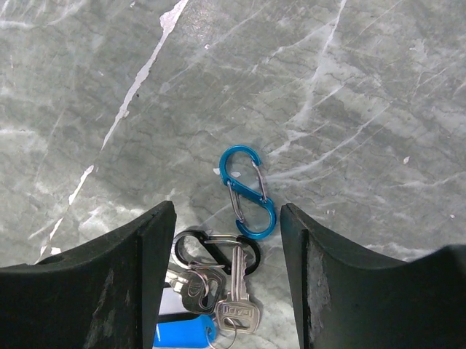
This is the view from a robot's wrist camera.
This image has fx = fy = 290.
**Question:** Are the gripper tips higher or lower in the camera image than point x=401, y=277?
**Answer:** The gripper tips are higher in the camera image.

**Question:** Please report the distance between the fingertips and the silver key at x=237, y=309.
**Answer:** 0.062 m.

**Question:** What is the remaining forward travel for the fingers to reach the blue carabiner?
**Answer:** 0.010 m in the pointing direction.

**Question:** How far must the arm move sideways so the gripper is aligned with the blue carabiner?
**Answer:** Just about 0.002 m to the right.

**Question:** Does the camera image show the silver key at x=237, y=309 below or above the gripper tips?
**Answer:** The silver key at x=237, y=309 appears below the gripper tips in the camera image.

